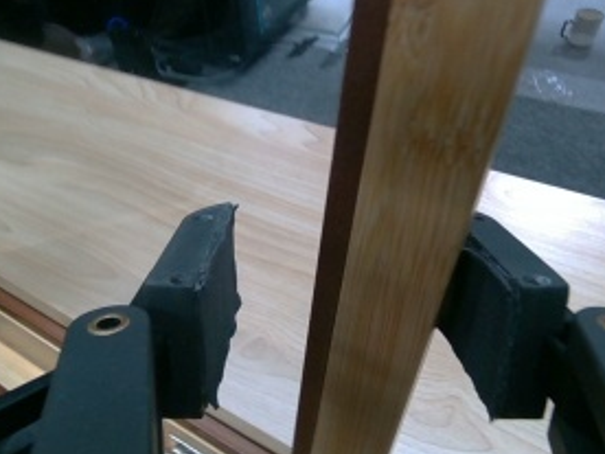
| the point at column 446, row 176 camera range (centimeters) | 6.4 |
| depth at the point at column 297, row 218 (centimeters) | 32.3 |
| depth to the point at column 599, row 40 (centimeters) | 163.8 |
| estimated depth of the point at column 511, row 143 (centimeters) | 133.5 |
